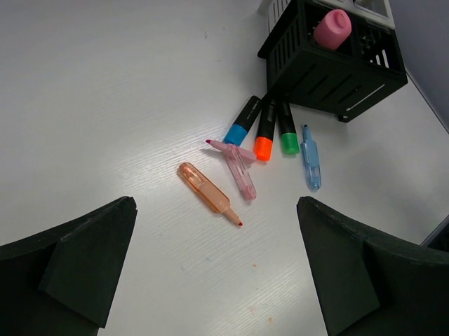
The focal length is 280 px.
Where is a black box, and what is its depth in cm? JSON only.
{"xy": [342, 82], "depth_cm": 41.2}
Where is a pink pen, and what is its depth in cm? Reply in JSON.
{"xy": [234, 161], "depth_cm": 40.2}
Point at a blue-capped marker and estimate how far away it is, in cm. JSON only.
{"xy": [309, 150], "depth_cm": 45.9}
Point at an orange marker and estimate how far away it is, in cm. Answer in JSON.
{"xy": [265, 131], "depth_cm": 43.3}
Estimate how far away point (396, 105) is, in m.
0.599
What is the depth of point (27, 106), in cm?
33.7
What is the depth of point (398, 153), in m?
0.550
